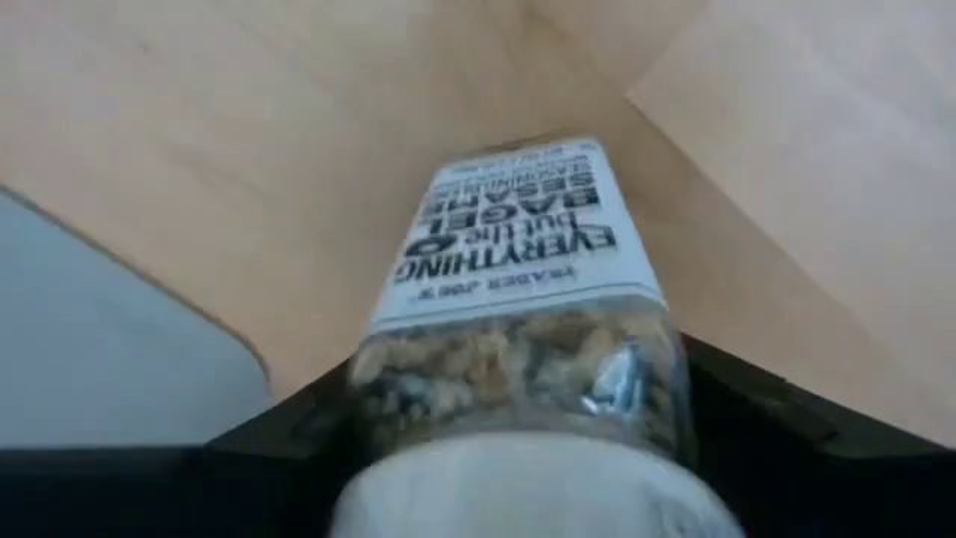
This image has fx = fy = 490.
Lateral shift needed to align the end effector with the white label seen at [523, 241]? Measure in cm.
0.2 cm left
